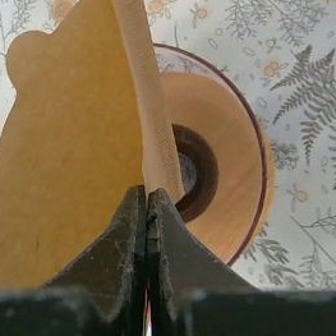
How far is the spot at pixel <249, 20> located from the brown paper coffee filter at pixel <68, 153>? Tell me briefly.
Answer: 31.3 centimeters or so.
Q: distance between the dripper at pixel <223, 168> and the spot at pixel <267, 111>? Tell me briefly.
Answer: It's about 15.5 centimeters.
How far off is the brown paper coffee filter at pixel <68, 153> from whoever took this picture? Tell me briefly.
Answer: The camera is 15.4 centimeters from the brown paper coffee filter at pixel <68, 153>.
Along the viewing direction, how far away is the dripper at pixel <223, 168>? Tell me briefly.
Answer: Looks like 28.1 centimeters.
dist the spot at pixel <290, 22> to the spot at pixel <157, 280>? Tell me briefly.
Answer: Roughly 37.6 centimeters in a straight line.
What's the depth to the spot at pixel <87, 226>? Tell me briefly.
Answer: About 15.1 centimeters.
Find the distance between the spot at pixel <87, 226> and the spot at pixel <235, 225>. Tell me briefly.
Answer: It's about 14.2 centimeters.
Need depth of the spot at pixel <249, 20> from the camera. Tell me briefly.
Answer: The spot at pixel <249, 20> sits about 42.5 centimeters away.
